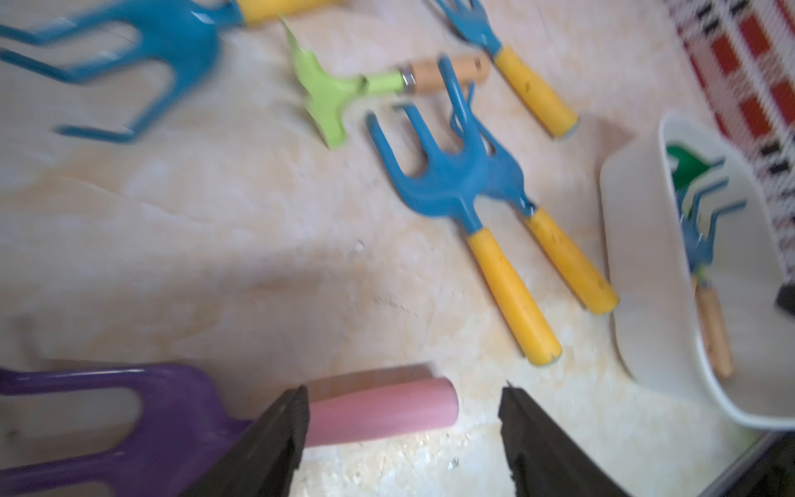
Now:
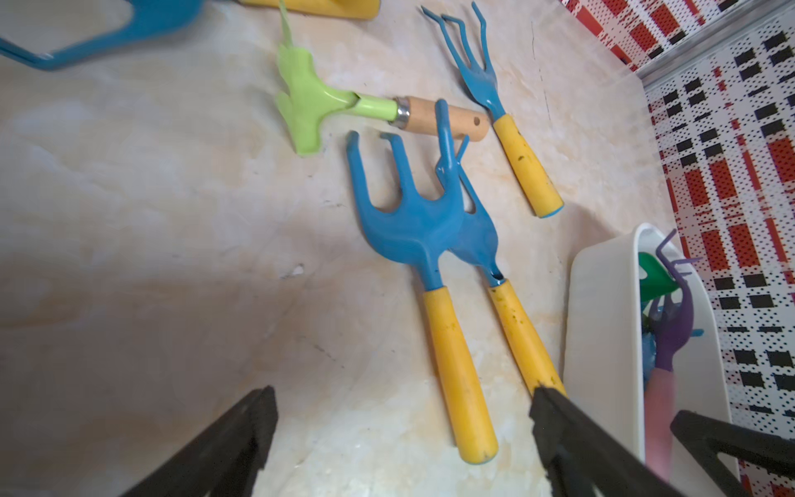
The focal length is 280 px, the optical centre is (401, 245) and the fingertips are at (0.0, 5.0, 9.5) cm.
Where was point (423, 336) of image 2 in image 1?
[476, 275]
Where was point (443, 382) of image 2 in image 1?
[502, 309]
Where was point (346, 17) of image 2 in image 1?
[332, 3]
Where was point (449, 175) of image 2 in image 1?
[466, 127]
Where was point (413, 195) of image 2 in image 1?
[438, 154]
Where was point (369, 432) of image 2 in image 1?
[450, 360]
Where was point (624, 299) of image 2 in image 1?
[658, 197]
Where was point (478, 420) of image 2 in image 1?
[539, 331]
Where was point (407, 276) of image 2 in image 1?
[450, 227]
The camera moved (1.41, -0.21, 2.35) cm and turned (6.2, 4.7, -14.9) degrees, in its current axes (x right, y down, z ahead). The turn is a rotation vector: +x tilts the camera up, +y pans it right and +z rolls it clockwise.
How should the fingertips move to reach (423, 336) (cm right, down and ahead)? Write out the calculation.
Match in image 1: (476, 275)
Lens distortion: small, but non-square pixels can throw off triangulation
Estimated depth ≈ 19.2 cm
Right of the camera ≈ 1.5 cm
Down from the camera ≈ 5.9 cm
Offset = (right, down, depth) - fingertips = (1.5, 5.9, 19.2) - (0.0, 5.0, 9.5) = (1.5, 0.9, 9.7) cm
Would closing now pinch that exact spot? no
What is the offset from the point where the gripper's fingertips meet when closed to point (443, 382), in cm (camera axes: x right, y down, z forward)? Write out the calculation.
Match in image 1: (502, 309)
Lens distortion: small, but non-square pixels can throw off triangulation
Estimated depth ≈ 17.8 cm
Right of the camera ≈ 2.7 cm
Down from the camera ≈ 8.2 cm
Offset = (right, down, depth) - fingertips = (2.7, 8.2, 17.8) - (0.0, 5.0, 9.5) = (2.7, 3.2, 8.3) cm
Would closing now pinch that exact spot? no
